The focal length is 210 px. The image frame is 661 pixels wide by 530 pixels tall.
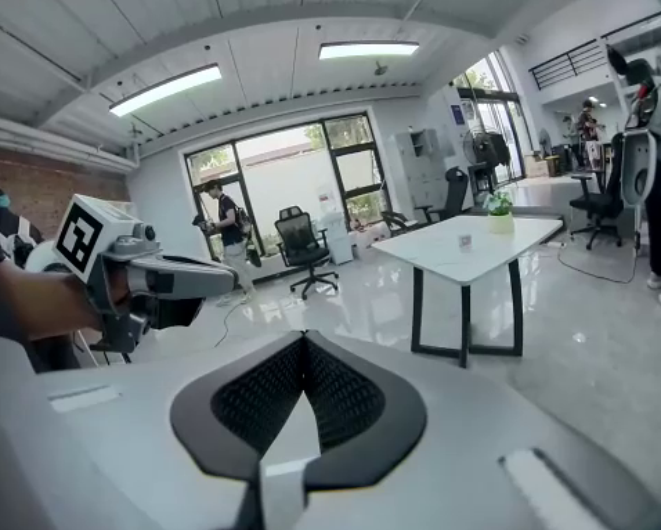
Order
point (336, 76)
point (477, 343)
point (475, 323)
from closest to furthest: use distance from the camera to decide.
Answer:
point (477, 343)
point (475, 323)
point (336, 76)

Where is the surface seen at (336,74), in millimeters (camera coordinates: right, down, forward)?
(161, -2783, 2310)

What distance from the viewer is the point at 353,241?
344.1 cm

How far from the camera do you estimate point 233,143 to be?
118.35 inches

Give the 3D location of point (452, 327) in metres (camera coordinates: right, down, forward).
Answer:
(0.879, 0.466, 1.416)

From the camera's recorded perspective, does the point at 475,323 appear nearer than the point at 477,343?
No

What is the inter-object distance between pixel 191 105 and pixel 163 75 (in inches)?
31.66

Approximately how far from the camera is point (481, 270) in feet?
1.928

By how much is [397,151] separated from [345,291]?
7.950 ft

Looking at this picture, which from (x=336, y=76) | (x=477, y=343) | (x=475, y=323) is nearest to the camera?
(x=477, y=343)

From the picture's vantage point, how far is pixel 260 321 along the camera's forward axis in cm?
219.0

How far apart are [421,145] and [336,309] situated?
10.037 feet

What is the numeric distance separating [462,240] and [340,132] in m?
3.624

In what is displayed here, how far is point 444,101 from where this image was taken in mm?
3441

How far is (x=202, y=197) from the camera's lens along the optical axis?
3.190 meters

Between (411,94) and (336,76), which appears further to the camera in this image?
(411,94)

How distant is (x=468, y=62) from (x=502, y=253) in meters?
3.614

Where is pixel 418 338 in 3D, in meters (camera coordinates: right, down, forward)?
(0.548, 0.466, 1.268)

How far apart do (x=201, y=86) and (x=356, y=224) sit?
10.531 feet

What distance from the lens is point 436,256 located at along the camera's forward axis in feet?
2.610

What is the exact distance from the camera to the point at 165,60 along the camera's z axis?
1032 mm

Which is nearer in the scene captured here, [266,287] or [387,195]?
[266,287]

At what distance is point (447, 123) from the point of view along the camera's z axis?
356.6 centimetres
